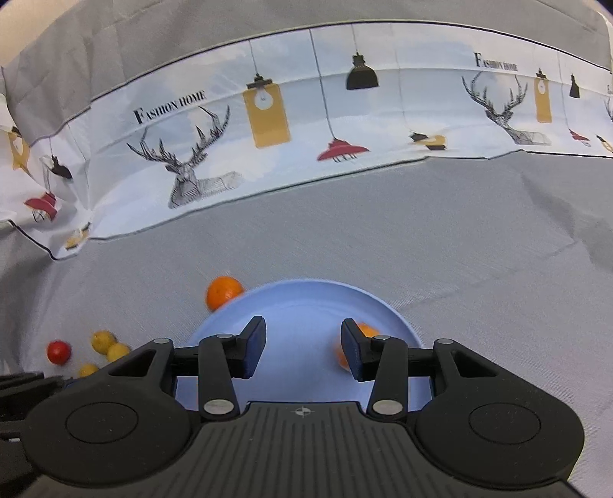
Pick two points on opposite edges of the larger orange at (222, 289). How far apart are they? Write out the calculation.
True size ≈ 3.8 cm
Edges: (204, 301), (238, 280)
Apparent size = √((238 - 204)² + (301 - 280)²) = 40 px
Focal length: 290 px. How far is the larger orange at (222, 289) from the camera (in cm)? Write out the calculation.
Depth = focal length × true size / apparent size = 290 × 3.8 / 40 = 27.6 cm
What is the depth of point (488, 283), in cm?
23.9
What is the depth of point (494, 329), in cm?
20.9
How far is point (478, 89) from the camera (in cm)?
40.7
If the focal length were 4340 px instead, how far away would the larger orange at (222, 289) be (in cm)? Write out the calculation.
Depth = focal length × true size / apparent size = 4340 × 3.8 / 40 = 412.3 cm
